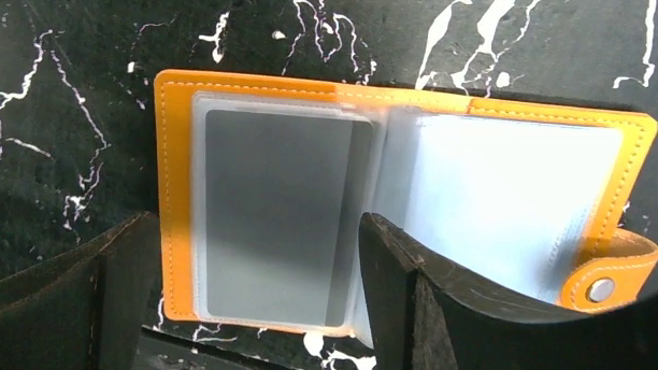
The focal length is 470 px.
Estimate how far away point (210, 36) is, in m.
0.148
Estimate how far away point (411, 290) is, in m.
0.092
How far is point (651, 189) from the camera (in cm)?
15.8
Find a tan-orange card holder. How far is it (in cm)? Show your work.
Position in the image: (499, 176)
Edges: (159, 195), (648, 240)
Apparent span = sqrt((648 - 159)^2 + (240 - 195)^2) = 491 px
Actual span: about 17.2 cm
Depth = focal length * actual span / apparent span = 470 * 17.2 / 491 = 16.5 cm
